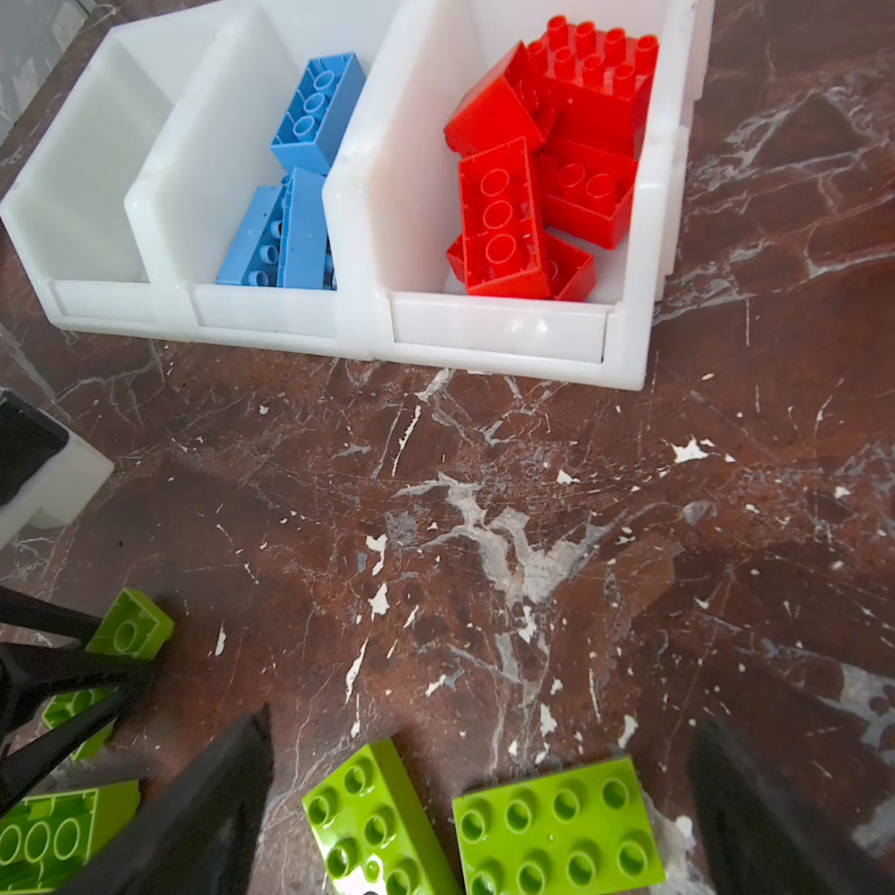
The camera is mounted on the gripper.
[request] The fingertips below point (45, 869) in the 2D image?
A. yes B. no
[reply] B. no
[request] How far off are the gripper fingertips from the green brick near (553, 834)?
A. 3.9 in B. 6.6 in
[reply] A. 3.9 in
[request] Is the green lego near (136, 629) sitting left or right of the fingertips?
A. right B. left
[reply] B. left
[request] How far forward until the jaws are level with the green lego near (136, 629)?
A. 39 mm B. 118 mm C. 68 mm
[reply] B. 118 mm
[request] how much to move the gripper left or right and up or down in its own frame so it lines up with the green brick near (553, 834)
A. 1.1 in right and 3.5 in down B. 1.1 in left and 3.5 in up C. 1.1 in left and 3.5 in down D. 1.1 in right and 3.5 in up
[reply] A. 1.1 in right and 3.5 in down
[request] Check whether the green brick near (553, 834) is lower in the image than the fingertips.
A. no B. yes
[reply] B. yes
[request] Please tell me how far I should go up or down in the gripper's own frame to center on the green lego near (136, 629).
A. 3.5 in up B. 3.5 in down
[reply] B. 3.5 in down
